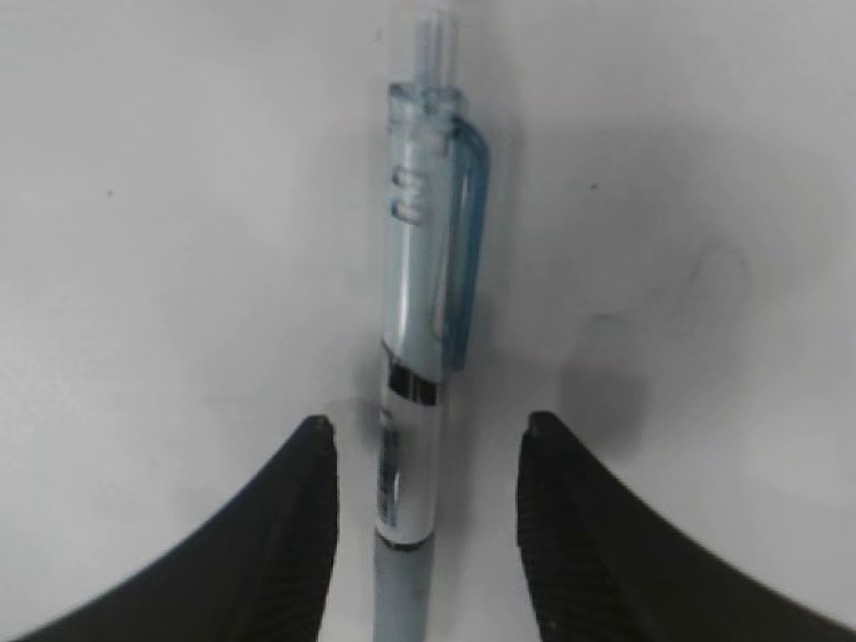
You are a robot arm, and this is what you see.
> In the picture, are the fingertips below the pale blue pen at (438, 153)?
Yep.
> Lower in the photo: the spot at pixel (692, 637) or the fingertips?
The spot at pixel (692, 637).
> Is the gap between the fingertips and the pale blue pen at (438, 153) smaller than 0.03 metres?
Nope.
